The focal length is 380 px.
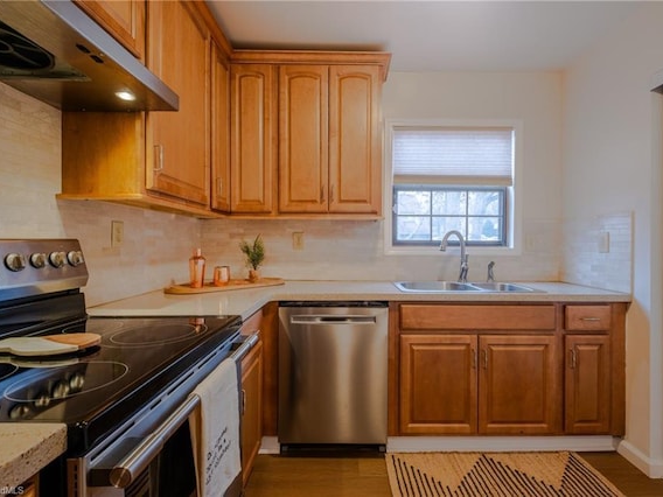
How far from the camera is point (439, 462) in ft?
6.55

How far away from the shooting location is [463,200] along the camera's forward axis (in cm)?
280

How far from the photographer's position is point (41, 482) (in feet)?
1.89

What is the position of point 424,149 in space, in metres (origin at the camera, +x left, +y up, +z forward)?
(-0.67, 0.71, 2.72)

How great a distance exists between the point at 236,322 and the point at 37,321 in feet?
1.96

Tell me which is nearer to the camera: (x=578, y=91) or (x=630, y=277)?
(x=630, y=277)

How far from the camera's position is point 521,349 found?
2021 millimetres

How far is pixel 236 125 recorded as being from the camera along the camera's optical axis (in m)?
2.37

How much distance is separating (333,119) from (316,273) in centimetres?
104

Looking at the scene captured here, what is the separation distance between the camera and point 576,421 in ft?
6.60

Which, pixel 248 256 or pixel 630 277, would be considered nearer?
pixel 630 277

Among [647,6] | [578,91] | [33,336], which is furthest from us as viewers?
[578,91]

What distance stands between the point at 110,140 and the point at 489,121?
236 centimetres

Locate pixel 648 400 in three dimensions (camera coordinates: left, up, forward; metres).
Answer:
(-1.60, -0.77, 1.85)

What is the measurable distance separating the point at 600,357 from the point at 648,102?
135 cm

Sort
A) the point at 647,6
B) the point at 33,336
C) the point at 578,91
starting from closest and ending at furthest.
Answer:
the point at 33,336, the point at 647,6, the point at 578,91

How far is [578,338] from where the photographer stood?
2007mm

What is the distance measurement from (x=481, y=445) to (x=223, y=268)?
5.83 feet

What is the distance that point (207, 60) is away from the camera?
2030mm

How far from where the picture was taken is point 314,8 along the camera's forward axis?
2.01 metres

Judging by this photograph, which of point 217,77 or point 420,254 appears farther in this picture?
point 420,254

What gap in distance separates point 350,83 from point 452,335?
5.33ft

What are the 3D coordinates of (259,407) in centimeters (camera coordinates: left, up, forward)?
(36, -80, 194)
